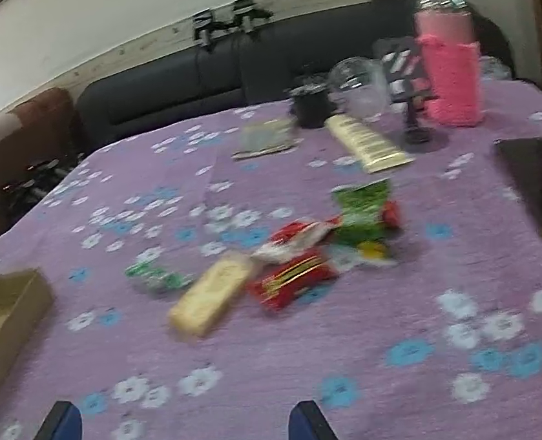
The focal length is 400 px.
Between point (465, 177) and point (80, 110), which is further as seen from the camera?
point (80, 110)

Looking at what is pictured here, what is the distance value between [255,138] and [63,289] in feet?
1.10

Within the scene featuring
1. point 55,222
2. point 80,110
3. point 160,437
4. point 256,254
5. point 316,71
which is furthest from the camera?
point 80,110

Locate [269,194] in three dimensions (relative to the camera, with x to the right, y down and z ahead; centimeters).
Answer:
(-0.1, -2.7, 41.9)

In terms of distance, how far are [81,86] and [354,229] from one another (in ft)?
6.54

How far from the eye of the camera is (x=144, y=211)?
0.47 meters

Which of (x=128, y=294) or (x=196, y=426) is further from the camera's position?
(x=128, y=294)

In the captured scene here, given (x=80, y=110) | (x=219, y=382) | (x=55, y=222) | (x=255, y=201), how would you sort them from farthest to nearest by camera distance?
(x=80, y=110) > (x=55, y=222) > (x=255, y=201) > (x=219, y=382)

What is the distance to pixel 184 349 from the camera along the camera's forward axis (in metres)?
0.26

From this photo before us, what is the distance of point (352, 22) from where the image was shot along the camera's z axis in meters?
1.40

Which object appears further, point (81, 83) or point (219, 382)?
point (81, 83)

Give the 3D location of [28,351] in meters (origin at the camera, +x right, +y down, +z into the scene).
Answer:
(-0.218, 0.113, 0.294)

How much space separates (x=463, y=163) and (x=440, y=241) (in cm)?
13.6

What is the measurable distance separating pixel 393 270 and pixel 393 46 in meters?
0.29

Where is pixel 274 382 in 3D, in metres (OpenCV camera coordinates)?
(0.004, 0.095, 0.221)

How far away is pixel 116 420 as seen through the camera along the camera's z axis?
21.5 cm

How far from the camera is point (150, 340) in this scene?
0.28m

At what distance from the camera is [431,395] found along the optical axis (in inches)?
7.41

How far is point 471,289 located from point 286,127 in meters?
0.40

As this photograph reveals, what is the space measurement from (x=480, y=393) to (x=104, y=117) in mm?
1785

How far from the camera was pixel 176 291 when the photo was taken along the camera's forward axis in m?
0.32

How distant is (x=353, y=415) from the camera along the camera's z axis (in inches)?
7.48

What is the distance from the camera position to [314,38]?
4.675 ft
